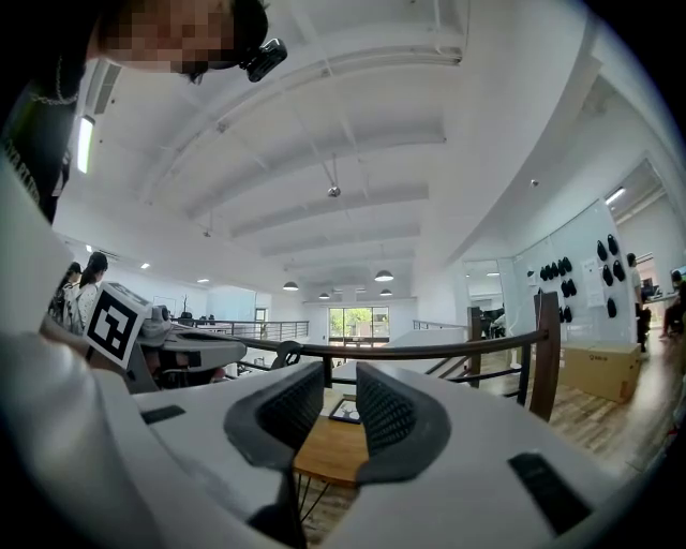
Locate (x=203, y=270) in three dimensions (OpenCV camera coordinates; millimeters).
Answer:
(-4467, -308, 4215)

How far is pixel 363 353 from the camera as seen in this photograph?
3.102 ft

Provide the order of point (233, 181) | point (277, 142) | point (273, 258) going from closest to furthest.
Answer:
point (277, 142), point (233, 181), point (273, 258)

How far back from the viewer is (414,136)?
5.654 feet

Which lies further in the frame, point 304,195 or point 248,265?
point 248,265

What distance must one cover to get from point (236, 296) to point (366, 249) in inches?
186.51

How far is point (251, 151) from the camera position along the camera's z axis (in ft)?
6.179

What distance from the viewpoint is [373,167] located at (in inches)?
96.67

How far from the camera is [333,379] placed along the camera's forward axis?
0.997 metres

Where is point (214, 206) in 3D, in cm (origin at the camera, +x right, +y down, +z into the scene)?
(-270.2, -155.6, 271.0)

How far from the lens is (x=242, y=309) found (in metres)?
4.867

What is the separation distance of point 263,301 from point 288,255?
1837 mm

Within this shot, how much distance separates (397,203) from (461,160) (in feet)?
6.313

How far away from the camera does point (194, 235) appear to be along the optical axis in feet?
11.385

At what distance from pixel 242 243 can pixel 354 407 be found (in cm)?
551.3

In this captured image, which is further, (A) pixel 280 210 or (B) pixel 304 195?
(A) pixel 280 210

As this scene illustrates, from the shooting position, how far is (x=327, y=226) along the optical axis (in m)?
4.256

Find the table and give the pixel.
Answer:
[331,450]
